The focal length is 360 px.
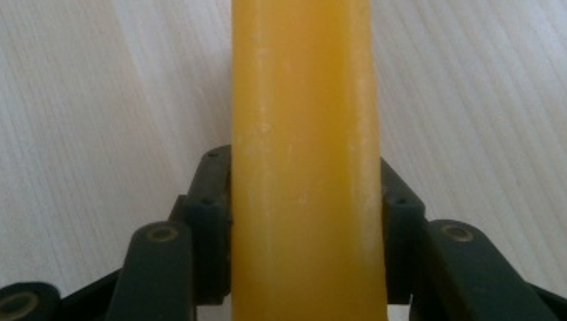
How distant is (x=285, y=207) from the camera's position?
7.3 centimetres

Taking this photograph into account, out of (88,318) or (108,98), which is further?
(108,98)

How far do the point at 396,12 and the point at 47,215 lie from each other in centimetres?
16.8

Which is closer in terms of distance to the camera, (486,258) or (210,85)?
(486,258)

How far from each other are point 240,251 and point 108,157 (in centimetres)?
8.8

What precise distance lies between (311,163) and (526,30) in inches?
6.22

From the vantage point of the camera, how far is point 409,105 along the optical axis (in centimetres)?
16.1

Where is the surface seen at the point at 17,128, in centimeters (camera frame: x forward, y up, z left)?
(13.1, 1.2, 10.3)

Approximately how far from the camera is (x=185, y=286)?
5.6 centimetres

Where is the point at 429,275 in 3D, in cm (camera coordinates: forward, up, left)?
(6.9, -2.1, -2.7)

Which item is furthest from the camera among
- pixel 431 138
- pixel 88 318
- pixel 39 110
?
pixel 431 138

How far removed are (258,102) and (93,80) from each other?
97mm

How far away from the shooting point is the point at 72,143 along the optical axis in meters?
0.13

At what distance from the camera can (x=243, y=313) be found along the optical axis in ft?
0.24

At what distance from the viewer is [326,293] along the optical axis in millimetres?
72

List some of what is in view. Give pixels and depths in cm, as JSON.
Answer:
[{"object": "block", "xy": [305, 142], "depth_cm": 7.4}]

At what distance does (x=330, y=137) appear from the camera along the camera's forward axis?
74 millimetres

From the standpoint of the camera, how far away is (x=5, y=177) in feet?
0.42
